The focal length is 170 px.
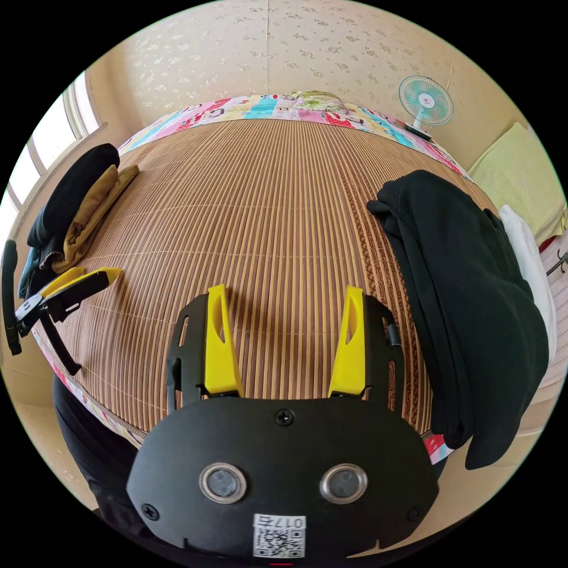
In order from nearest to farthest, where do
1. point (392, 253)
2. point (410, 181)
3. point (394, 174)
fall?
point (410, 181) < point (392, 253) < point (394, 174)

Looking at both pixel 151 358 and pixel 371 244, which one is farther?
pixel 371 244

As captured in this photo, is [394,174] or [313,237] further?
[394,174]

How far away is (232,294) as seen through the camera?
0.18 metres

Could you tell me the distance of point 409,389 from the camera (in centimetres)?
14.8

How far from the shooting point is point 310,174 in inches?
10.97

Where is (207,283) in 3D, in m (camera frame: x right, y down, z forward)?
(-0.092, -0.008, 0.185)

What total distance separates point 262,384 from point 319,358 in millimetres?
63

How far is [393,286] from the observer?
198 millimetres

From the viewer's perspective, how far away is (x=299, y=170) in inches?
11.13

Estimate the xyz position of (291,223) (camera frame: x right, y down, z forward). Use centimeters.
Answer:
(0.9, -9.6, 22.7)

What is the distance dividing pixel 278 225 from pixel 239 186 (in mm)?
120

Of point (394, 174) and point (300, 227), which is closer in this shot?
point (300, 227)

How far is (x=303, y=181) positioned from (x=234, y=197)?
0.13m

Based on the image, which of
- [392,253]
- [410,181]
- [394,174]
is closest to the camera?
[410,181]

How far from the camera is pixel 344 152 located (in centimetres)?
33.0

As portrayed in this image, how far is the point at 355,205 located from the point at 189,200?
29.3 cm

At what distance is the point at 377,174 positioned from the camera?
30.1 cm

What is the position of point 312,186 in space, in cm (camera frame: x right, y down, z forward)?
(4.9, -18.8, 26.3)

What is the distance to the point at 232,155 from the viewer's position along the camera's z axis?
0.986 ft

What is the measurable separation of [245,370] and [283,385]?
0.04 metres

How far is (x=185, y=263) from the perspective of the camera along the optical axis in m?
0.19

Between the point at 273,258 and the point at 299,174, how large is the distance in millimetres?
205
